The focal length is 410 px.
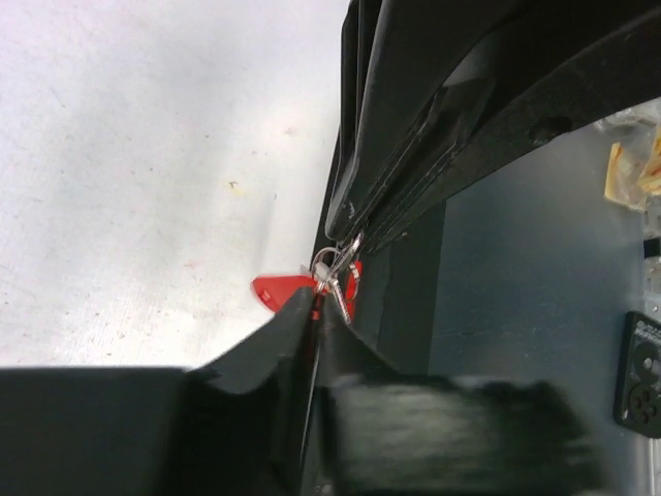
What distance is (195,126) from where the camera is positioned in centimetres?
45.3

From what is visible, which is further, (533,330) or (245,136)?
(533,330)

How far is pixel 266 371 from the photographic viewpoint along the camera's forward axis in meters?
0.08

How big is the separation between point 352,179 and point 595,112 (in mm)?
61

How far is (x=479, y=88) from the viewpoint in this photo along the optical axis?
0.09m

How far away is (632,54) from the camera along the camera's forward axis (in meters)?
0.07

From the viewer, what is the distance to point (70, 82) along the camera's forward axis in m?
0.42

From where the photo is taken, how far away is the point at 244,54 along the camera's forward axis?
49.1 cm

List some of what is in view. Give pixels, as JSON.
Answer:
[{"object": "key", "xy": [277, 292]}]

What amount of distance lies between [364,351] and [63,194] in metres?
0.41

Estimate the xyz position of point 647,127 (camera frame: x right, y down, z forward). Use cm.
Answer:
(52.3, -20.5, 65.9)

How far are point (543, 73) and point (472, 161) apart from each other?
28mm

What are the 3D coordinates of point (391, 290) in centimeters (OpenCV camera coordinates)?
(7.6, 4.6, 48.7)

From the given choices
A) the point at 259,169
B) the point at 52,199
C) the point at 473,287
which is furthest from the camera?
the point at 473,287

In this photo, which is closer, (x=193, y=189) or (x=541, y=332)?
(x=193, y=189)

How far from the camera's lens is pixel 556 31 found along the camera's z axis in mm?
76

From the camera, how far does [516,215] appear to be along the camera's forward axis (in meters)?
0.58

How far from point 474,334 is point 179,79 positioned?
46.9 centimetres
